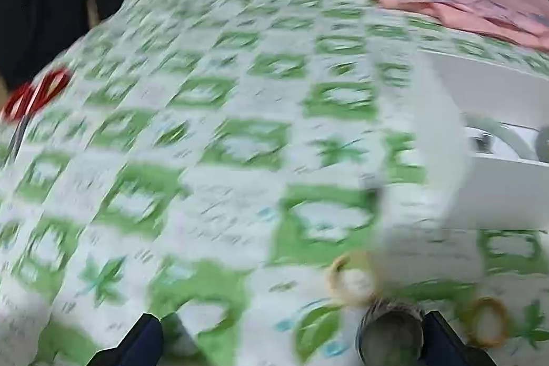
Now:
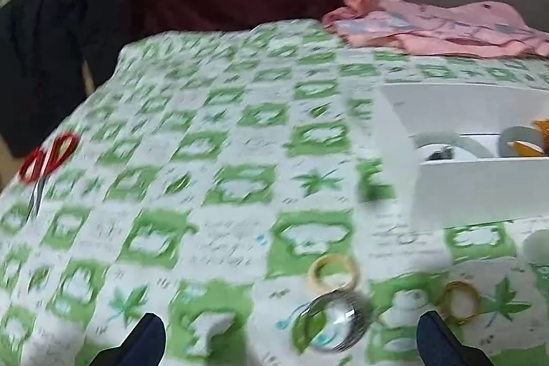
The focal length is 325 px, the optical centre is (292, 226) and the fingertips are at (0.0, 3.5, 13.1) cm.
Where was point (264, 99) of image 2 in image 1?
[281, 48]
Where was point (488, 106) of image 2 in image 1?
[530, 97]
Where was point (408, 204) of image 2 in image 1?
[445, 195]
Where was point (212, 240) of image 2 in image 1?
[207, 208]
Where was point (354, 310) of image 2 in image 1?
[372, 319]
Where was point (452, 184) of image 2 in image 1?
[498, 180]
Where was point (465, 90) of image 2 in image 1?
[508, 74]
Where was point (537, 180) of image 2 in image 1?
out of view
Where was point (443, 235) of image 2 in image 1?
[476, 238]
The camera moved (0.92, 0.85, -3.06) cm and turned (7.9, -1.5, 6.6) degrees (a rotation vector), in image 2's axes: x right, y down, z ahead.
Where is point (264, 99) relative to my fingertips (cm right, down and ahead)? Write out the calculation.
Same point in image 1: (281, 48)
Lens distortion: too large to triangulate
Depth by eye ≈ 29.4 cm
Right of the camera ≈ -2.6 cm
Down from the camera ≈ -12.2 cm
Offset = (right, down, depth) - fingertips = (-2.6, -12.2, 29.4) - (0.0, 3.5, 13.1) = (-2.6, -15.7, 16.3) cm
Is that point where the fingertips would close? no
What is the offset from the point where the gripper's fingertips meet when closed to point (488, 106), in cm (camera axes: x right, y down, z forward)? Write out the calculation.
Same point in image 1: (530, 97)
Lens distortion: too large to triangulate
Depth by eye ≈ 20.2 cm
Right of the camera ≈ 15.0 cm
Down from the camera ≈ -9.2 cm
Offset = (right, down, depth) - fingertips = (15.0, -9.2, 20.2) - (0.0, 3.5, 13.1) = (15.0, -12.7, 7.1) cm
Is that point where the fingertips would close? no
